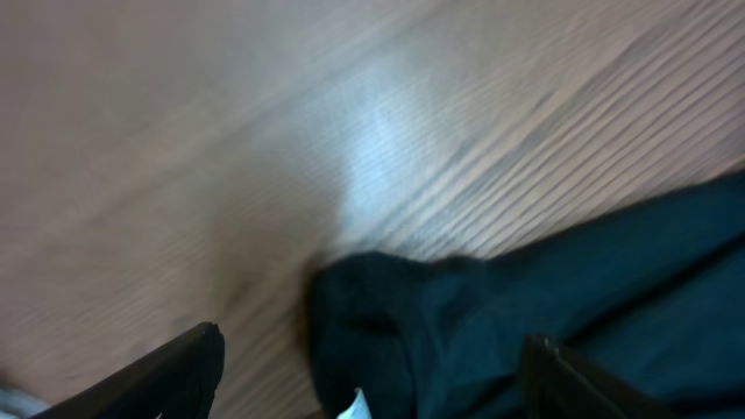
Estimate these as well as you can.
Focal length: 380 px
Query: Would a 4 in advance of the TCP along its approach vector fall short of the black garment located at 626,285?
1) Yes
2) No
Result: 1)
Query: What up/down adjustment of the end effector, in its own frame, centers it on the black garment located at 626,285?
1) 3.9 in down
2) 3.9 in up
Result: 1)
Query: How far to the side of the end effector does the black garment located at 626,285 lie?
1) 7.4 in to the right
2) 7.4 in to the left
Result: 1)
